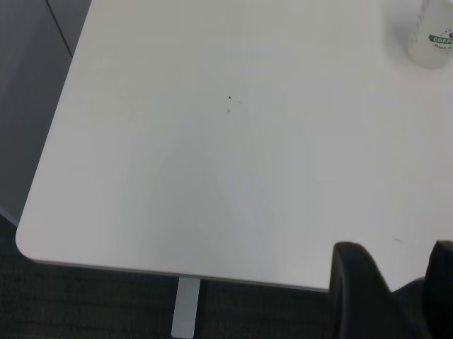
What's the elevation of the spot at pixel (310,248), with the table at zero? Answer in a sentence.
Its height is 0.0 cm.

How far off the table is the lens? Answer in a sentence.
It's 46.9 cm up.

